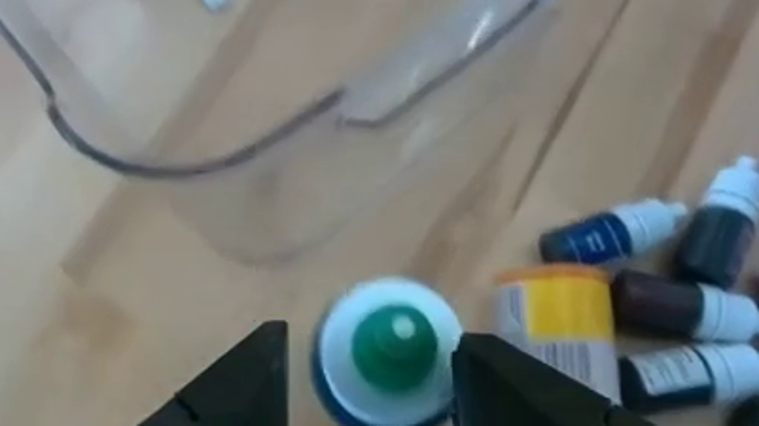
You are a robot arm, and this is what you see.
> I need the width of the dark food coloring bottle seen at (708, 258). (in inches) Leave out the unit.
0.7
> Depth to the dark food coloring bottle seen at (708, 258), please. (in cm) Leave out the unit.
19.1
